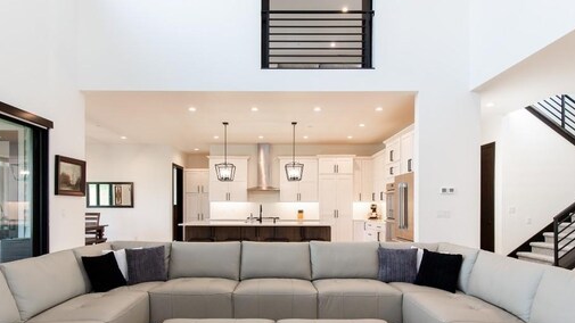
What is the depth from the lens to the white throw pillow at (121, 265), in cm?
346.3
